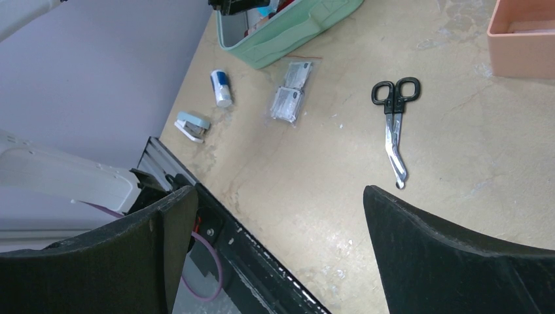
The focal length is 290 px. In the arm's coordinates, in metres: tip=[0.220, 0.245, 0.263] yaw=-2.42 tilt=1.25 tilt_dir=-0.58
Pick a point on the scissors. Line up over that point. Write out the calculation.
Scissors: at (394, 103)
Going straight down, the gripper lands at: (413, 216)
Offset right in the image ≈ -0.005 m
Offset up in the image ≈ 0.148 m
Image right, in the arm's axes = (cos(yaw), sin(yaw)) = (cos(-2.42), sin(-2.42)) = (-0.751, -0.661)
Image up, in the arm's axes = (-sin(yaw), cos(yaw)) = (0.661, -0.751)
Move = offset right × image right + offset up × image up = -0.005 × (-0.751, -0.661) + 0.148 × (0.661, -0.751) = (0.102, -0.108) m
Target = tip + move = (0.220, 0.245) + (0.102, -0.108) = (0.322, 0.137) m
Distance to move = √(0.102² + (-0.108)²) = 0.149 m
Already lined up (within 0.02 m)? 0.149 ≥ 0.02, so no
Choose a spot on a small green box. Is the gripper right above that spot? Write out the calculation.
Small green box: at (309, 16)
Going straight down, the gripper lands at: (413, 216)
Offset right in the image ≈ -0.095 m
Offset up in the image ≈ 0.296 m
Image right, in the arm's axes = (cos(yaw), sin(yaw)) = (cos(-2.42), sin(-2.42)) = (-0.751, -0.661)
Image up, in the arm's axes = (-sin(yaw), cos(yaw)) = (0.661, -0.751)
Move = offset right × image right + offset up × image up = -0.095 × (-0.751, -0.661) + 0.296 × (0.661, -0.751) = (0.267, -0.160) m
Target = tip + move = (0.220, 0.245) + (0.267, -0.160) = (0.487, 0.085) m
Distance to move = √(0.267² + (-0.160)²) = 0.311 m
Lined up (within 0.02 m)? 0.311 ≥ 0.02, so no
